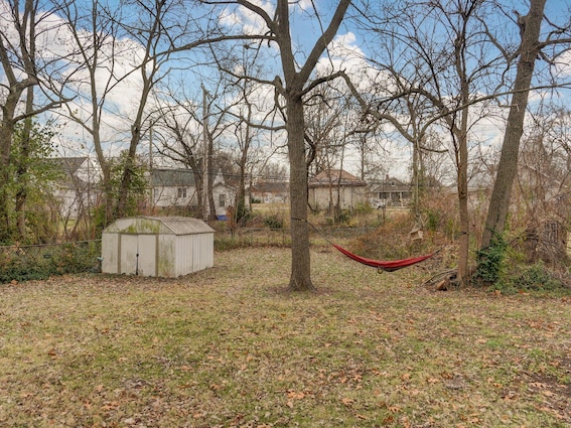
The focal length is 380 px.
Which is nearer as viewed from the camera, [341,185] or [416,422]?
[416,422]

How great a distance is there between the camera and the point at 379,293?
7.57m

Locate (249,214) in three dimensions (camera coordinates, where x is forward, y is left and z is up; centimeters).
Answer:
(1911, 181, 0)

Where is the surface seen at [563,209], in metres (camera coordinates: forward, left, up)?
(9.58, -7.00, 0.10)

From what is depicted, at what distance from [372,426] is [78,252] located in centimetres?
937

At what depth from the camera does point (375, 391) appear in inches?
132

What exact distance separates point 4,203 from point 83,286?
344 centimetres

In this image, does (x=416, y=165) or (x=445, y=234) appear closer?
(x=416, y=165)

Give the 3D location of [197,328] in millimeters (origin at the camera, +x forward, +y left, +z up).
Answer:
(5109, 1167, -1529)

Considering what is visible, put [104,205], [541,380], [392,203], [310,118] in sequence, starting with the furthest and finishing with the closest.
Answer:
[392,203]
[310,118]
[104,205]
[541,380]

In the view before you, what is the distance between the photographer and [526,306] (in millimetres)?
6175

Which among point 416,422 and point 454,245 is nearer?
point 416,422

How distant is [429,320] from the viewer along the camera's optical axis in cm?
541

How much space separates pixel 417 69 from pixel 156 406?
6925 millimetres

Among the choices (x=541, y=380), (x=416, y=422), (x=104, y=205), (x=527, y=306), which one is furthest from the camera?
(x=104, y=205)

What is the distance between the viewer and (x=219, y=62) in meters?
8.47

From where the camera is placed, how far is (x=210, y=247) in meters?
11.3

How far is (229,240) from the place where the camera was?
15405mm

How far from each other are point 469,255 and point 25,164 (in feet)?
36.4

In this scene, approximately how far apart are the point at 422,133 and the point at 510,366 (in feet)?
12.2

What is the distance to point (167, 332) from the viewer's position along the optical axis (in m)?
4.97

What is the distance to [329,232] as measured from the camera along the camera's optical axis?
17.0 metres

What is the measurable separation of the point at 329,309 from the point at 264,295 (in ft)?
5.19
